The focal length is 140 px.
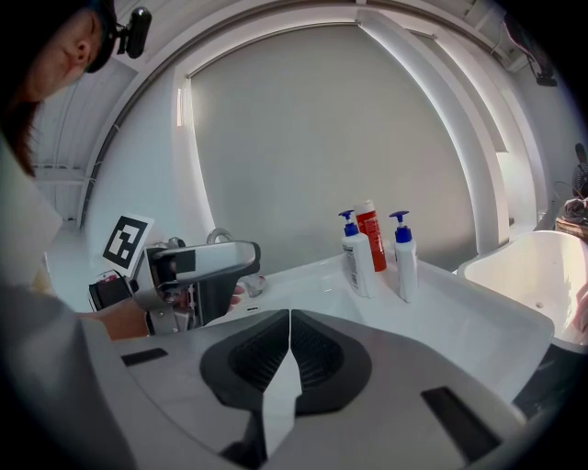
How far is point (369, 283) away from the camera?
11.05 inches

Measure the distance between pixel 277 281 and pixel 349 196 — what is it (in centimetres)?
45.7

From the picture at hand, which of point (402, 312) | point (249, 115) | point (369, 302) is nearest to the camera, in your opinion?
point (402, 312)

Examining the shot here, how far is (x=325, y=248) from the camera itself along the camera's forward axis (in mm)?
599

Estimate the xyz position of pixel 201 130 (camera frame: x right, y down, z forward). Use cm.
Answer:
(-55.4, -63.2, 61.8)

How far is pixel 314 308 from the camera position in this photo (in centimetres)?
31.5

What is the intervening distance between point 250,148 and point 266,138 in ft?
0.307

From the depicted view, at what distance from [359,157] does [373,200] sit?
0.203m

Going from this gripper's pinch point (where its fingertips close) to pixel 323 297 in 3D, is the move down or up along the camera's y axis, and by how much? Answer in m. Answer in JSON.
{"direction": "down", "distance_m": 0.108}

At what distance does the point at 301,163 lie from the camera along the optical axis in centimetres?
57.2

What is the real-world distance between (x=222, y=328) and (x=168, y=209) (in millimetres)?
747

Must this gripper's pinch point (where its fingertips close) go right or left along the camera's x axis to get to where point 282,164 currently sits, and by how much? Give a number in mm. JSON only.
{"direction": "left", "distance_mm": 47}

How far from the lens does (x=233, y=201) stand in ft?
2.076

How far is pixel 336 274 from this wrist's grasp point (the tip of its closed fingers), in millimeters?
352

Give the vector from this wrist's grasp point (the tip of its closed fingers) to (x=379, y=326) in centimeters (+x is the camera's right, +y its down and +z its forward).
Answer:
(15.2, 10.0, 8.3)

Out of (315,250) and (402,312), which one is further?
(315,250)

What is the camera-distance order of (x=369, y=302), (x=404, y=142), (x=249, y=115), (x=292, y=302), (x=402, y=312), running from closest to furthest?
(x=402, y=312) < (x=369, y=302) < (x=292, y=302) < (x=404, y=142) < (x=249, y=115)

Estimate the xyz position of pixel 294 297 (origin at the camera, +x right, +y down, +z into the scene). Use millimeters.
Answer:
(0, 177, 380)

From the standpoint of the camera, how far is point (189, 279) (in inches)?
3.75

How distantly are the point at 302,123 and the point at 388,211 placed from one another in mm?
568

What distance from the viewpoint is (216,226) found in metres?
0.663

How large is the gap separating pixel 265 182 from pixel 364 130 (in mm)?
530

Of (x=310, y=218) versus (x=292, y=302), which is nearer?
(x=292, y=302)

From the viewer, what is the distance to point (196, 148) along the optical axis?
63.2 cm

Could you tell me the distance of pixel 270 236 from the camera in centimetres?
62.6

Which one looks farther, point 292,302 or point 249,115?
point 249,115

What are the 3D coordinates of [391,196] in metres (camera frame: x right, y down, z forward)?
(0.436, -0.178, 0.536)
